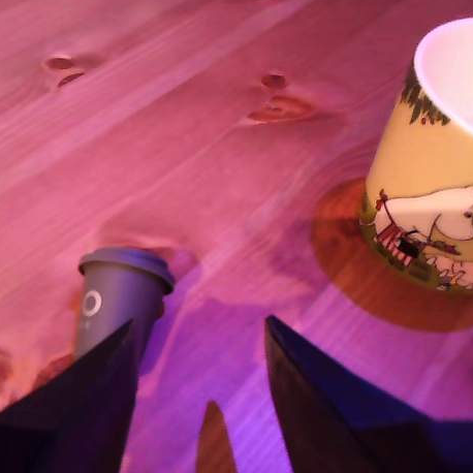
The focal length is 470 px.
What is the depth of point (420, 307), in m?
0.193
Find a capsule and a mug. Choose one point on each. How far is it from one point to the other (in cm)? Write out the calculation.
Capsule: at (115, 303), depth: about 15.8 cm
Mug: at (447, 184), depth: about 15.6 cm
Offset across the image: about 11.7 cm
Depth offset = 15.8 - 15.6 = 0.2 cm
Total distance = sqrt(offset across the image^2 + depth offset^2) = sqrt(11.7^2 + 0.2^2) = 11.7 cm
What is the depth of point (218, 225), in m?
0.216
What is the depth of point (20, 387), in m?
0.169
